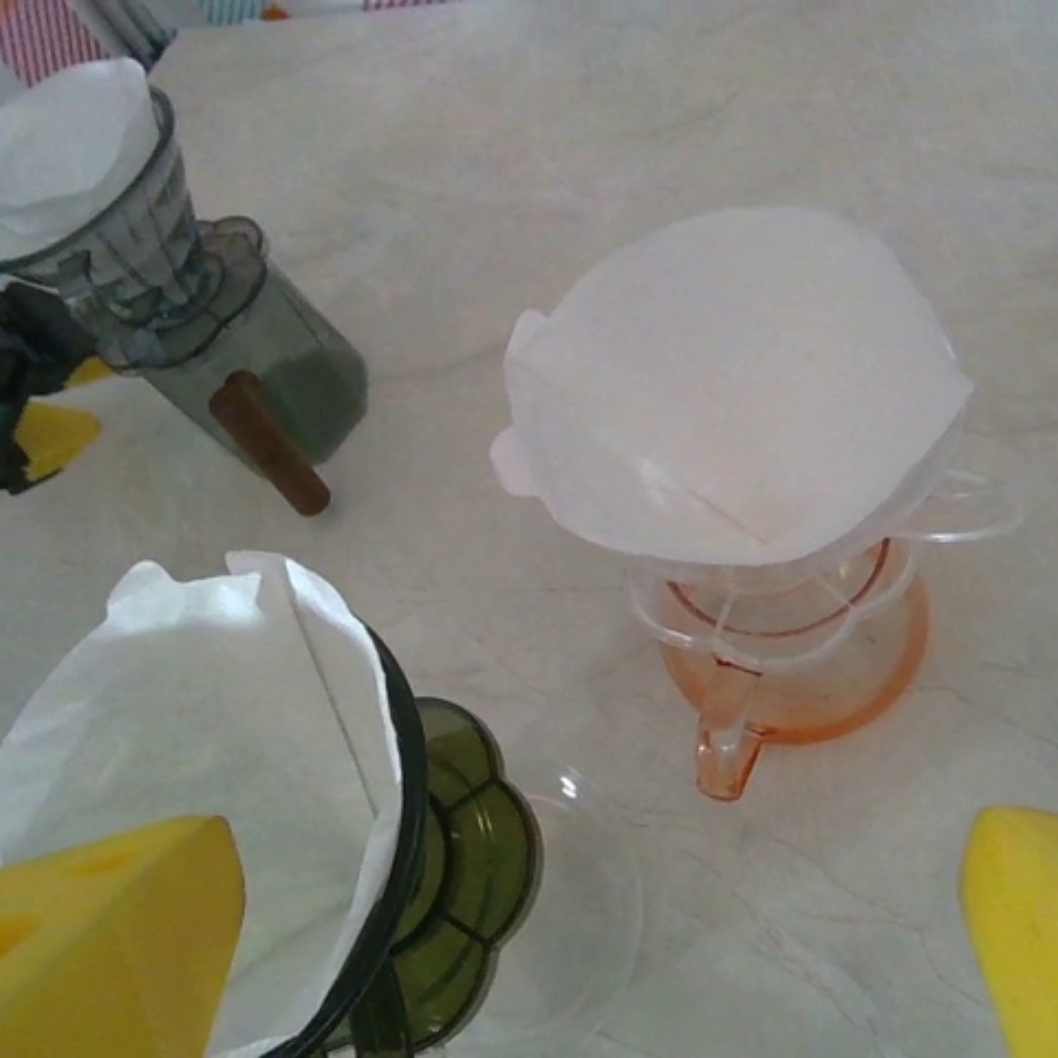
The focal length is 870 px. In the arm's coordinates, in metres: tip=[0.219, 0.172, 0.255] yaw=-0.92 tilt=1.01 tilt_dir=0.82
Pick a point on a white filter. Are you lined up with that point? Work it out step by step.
White filter: pixel (741, 386)
Spot straight below the gripper: (781, 980)
Error right in the image ≈ 0.017 m, ignoring height (the point only appears left of the landing spot because of the viewpoint)
Error up in the image ≈ 0.133 m
Image right, in the arm's axes = (cos(yaw), sin(yaw)) = (cos(-0.92), sin(-0.92)) = (0.606, -0.796)
Image up, in the arm's axes = (-sin(yaw), cos(yaw)) = (0.796, 0.606)
Move = error right * image right + error up * image up = 0.017 * (0.606, -0.796) + 0.133 * (0.796, 0.606) = (0.116, 0.067) m
Goal = tip + move = (0.219, 0.172) + (0.116, 0.067) = (0.335, 0.239) m
Distance to move = sqrt(0.116^2 + 0.067^2) = 0.134 m
Lined up (within 0.02 m)? 0.134 >= 0.02, so no
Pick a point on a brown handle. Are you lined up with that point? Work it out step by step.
Brown handle: pixel (236, 406)
Spot straight below the gripper: (781, 980)
Error right in the image ≈ -0.205 m
Error up in the image ≈ 0.226 m
Image right, in the arm's axes = (cos(yaw), sin(yaw)) = (cos(-0.92), sin(-0.92)) = (0.606, -0.796)
Image up, in the arm's axes = (-sin(yaw), cos(yaw)) = (0.796, 0.606)
Move = error right * image right + error up * image up = -0.205 * (0.606, -0.796) + 0.226 * (0.796, 0.606) = (0.056, 0.300) m
Goal = tip + move = (0.219, 0.172) + (0.056, 0.300) = (0.275, 0.472) m
Distance to move = sqrt(0.056^2 + 0.300^2) = 0.305 m
Lined up (within 0.02 m)? 0.305 >= 0.02, so no
